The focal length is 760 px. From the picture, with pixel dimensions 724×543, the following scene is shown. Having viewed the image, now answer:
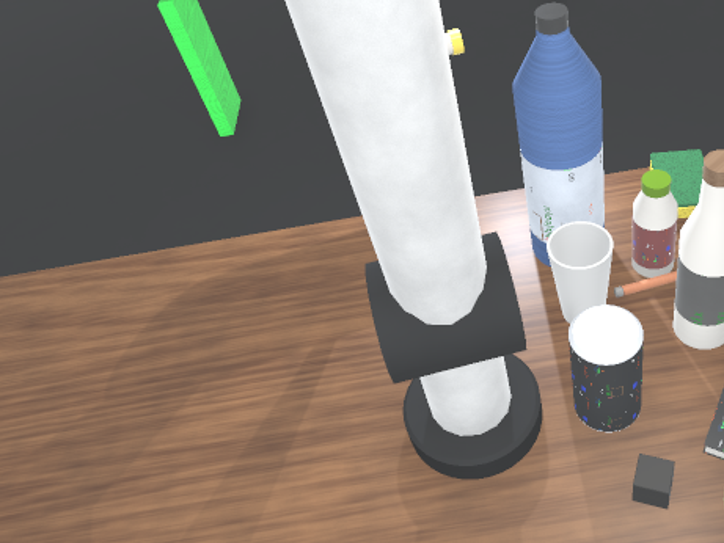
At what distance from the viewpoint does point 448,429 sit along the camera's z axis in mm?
721

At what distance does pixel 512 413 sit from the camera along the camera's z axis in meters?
0.718

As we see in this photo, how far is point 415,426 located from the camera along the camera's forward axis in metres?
0.738

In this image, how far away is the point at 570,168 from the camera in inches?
29.48

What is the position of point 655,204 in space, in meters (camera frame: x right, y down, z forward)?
(0.305, -0.069, 0.750)

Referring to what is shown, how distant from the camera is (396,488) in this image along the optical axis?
73.9 cm

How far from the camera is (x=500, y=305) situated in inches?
22.95

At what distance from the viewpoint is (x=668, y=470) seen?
0.643 meters

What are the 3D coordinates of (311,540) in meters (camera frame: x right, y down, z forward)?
(-0.043, 0.248, 0.728)

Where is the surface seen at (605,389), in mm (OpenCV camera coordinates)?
(218, 107, 659)

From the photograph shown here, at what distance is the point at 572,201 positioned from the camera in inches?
30.78

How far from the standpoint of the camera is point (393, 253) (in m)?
0.529
